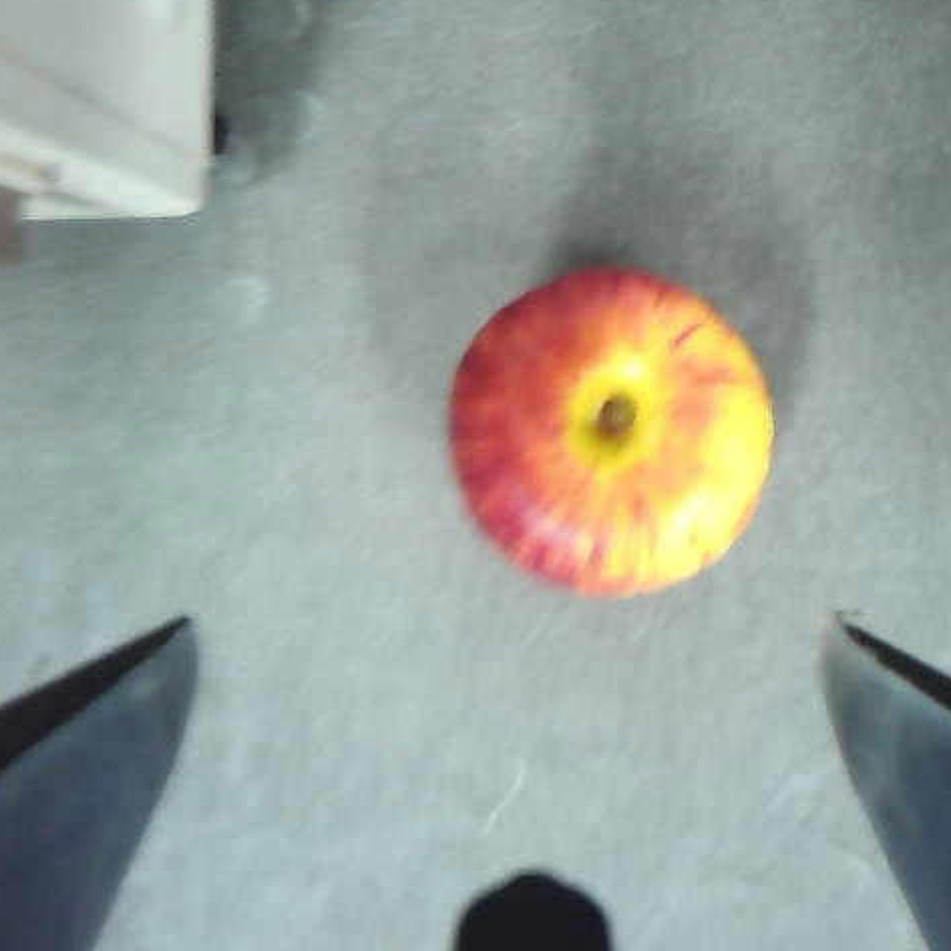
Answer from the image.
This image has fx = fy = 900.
Question: Report fingertip-to-cream-white oven at (x=35, y=97) range. Use cm.
Answer: About 13.4 centimetres

